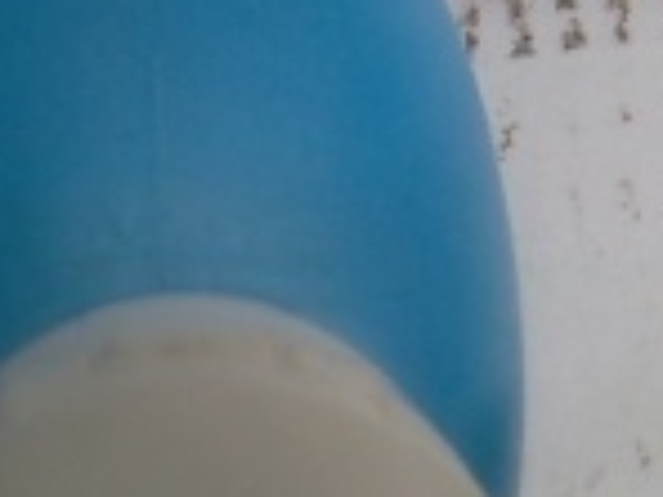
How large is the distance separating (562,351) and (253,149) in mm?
199

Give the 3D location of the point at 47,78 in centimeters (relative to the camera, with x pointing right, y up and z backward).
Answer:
(-1.8, 1.1, -6.1)

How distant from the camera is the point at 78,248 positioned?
59mm

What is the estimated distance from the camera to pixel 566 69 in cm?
23.8

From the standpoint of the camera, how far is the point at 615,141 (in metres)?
0.243

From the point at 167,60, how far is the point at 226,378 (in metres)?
0.026

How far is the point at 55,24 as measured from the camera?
6.2 cm

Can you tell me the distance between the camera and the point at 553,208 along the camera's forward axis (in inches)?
9.58

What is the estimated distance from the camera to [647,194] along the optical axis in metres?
0.247

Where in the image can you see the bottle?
[172,190]

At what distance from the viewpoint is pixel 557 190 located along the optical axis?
243mm

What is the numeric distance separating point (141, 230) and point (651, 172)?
20.5cm

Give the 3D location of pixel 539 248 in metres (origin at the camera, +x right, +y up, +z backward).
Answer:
(0.047, -0.001, -0.244)

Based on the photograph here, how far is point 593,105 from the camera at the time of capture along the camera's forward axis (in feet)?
0.789

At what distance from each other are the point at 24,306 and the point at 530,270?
7.79 inches
